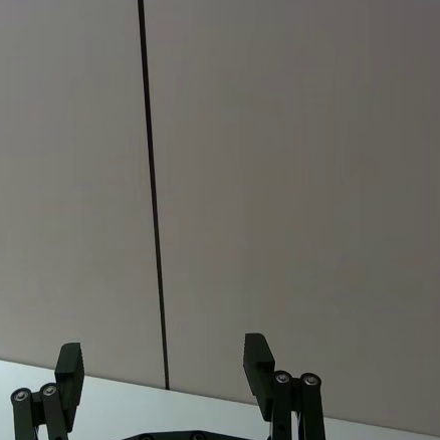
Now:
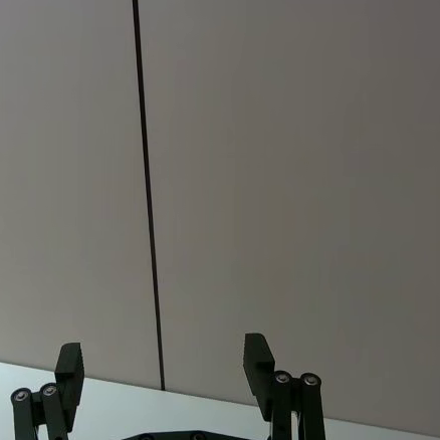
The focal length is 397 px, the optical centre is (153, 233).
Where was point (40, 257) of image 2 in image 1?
[43, 255]
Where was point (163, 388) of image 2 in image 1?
[167, 387]
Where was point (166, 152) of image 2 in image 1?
[171, 149]
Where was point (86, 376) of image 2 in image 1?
[89, 375]
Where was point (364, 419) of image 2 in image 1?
[367, 419]
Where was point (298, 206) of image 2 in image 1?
[305, 205]
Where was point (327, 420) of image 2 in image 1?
[328, 420]
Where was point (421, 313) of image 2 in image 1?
[427, 313]
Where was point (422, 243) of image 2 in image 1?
[429, 243]
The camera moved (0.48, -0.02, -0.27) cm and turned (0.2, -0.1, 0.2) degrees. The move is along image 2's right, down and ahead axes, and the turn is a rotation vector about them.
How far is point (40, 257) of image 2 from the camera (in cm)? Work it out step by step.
Match in image 1: (43, 255)
Lens distortion: small
Without the rotation = (43, 255) rotated by (-0.2, 0.1, -0.2) degrees = (44, 257)
Disparity in x = 44 - 40 = 4 px, too small to triangulate
Depth ≈ 41.7 cm
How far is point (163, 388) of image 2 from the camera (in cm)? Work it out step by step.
Match in image 1: (167, 387)
Lens distortion: small
Without the rotation = (167, 387) rotated by (-0.2, 0.1, -0.2) degrees = (168, 389)
Disparity in x = 168 - 163 = 5 px, too small to triangulate
Depth ≈ 46.3 cm
